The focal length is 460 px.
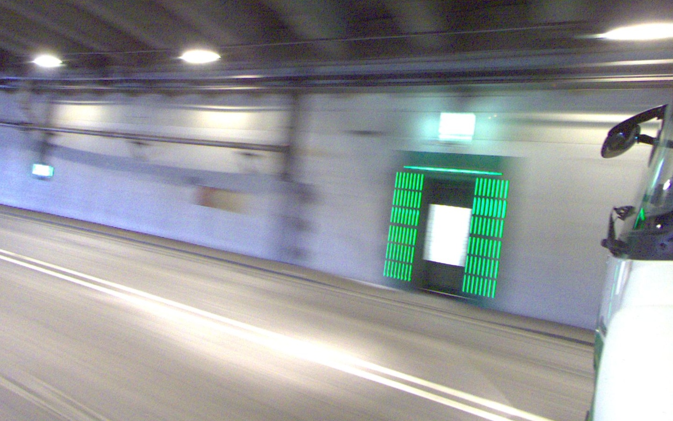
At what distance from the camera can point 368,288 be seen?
30.1 ft

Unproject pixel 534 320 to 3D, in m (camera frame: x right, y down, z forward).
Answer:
(3.38, 1.81, 8.04)

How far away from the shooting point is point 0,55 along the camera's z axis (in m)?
16.0

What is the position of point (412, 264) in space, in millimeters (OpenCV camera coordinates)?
(1578, 1065, 9639)

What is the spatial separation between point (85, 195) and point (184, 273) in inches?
320

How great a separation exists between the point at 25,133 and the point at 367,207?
42.2ft

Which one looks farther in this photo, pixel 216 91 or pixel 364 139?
pixel 216 91

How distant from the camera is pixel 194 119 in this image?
12.5 meters

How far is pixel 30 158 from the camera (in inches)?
600

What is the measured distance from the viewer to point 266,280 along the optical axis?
8.41 meters

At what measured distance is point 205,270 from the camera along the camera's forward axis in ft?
28.4

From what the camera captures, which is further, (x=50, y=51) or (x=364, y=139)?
(x=50, y=51)

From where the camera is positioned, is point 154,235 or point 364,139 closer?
point 364,139

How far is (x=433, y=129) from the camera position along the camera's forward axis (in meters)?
9.40

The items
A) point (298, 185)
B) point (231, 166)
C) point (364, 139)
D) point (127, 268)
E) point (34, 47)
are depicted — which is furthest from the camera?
point (34, 47)

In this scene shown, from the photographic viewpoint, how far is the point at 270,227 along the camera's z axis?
11072mm

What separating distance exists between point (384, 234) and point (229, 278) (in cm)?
336

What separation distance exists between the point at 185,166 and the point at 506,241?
329 inches

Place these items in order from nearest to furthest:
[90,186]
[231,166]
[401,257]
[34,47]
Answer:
[401,257]
[231,166]
[34,47]
[90,186]

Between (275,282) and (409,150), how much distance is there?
3.78 meters

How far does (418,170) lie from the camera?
943 centimetres

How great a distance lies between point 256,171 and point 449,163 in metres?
4.75

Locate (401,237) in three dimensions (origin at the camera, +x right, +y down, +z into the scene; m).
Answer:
(1.33, 0.54, 9.55)
